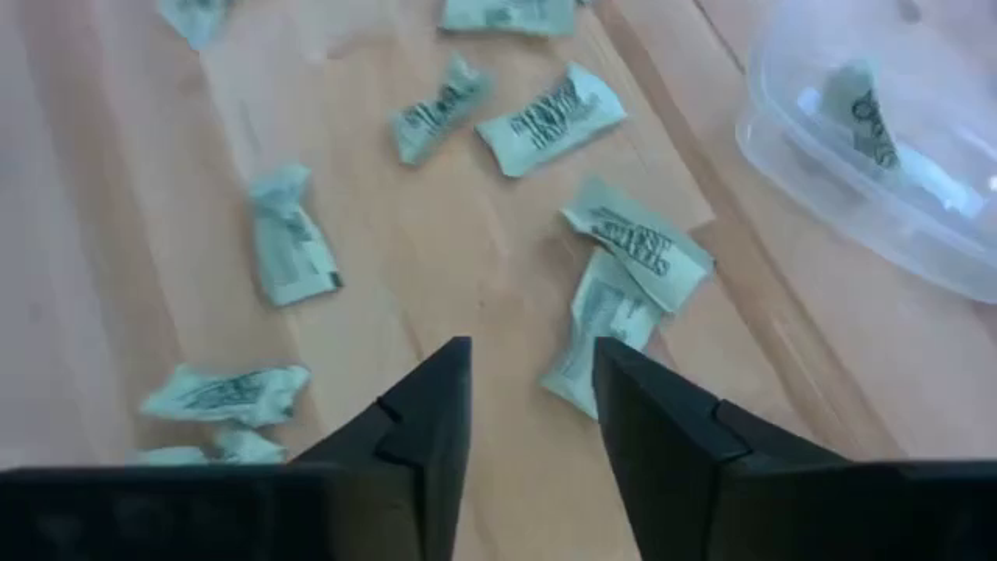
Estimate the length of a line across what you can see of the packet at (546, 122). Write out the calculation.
Real size ≈ 5.8 cm
Edges: (496, 154), (607, 85)
Apparent size = sqrt((607 - 496)^2 + (154 - 85)^2) = 131 px
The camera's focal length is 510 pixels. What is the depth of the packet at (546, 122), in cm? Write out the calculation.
Distance = focal length * real size / apparent size = 510 * 5.8 / 131 = 22.6 cm
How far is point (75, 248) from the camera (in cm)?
21.8
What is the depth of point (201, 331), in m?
0.206
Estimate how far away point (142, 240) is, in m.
0.217
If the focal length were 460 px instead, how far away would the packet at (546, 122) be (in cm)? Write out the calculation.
Distance = focal length * real size / apparent size = 460 * 5.8 / 131 = 20.4 cm
